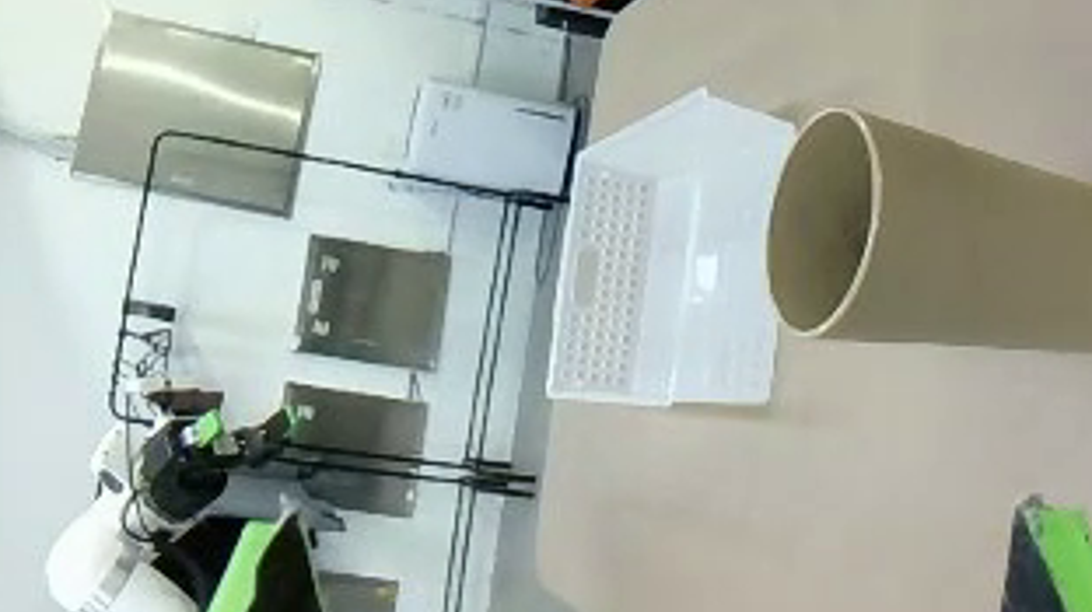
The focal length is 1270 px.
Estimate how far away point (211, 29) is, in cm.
422.9
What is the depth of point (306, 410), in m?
4.145
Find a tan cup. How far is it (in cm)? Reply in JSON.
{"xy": [908, 232], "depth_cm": 43.1}
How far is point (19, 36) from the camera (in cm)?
400.3
